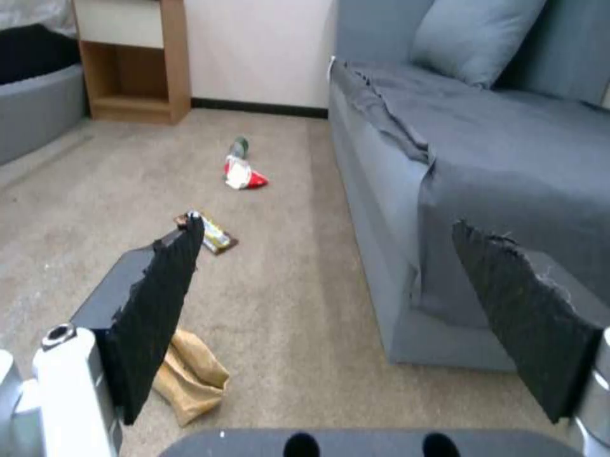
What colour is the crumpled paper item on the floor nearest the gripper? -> Tan brown
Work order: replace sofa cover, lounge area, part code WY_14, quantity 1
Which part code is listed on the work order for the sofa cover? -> WY_14
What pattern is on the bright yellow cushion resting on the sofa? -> The cushion is grey, not yellow.
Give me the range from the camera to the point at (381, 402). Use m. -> 0.53 m
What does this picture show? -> A robot gripper faces a carpeted room with litter scattered on the floor, a sofa on the right and a small wooden cabinet at the back.
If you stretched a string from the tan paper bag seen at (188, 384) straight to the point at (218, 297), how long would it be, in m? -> 0.22 m
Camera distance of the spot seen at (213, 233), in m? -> 0.86 m
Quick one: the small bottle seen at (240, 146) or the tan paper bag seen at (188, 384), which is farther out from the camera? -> The small bottle
